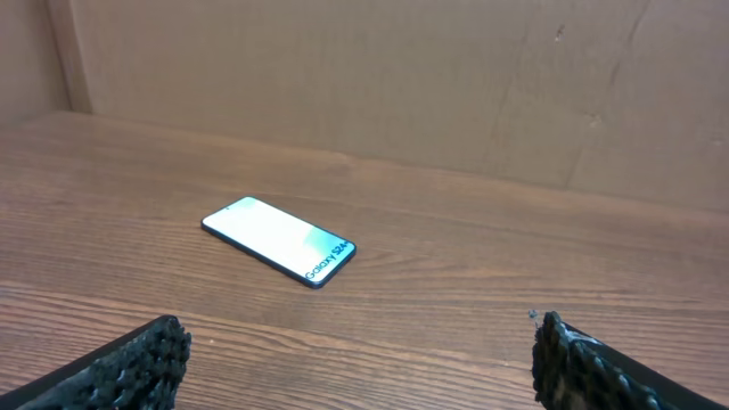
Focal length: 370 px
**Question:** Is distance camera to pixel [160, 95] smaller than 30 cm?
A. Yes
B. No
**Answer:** B

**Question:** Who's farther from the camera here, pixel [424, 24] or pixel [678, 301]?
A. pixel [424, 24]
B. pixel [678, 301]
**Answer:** A

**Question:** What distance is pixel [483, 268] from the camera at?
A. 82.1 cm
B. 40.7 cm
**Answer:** B

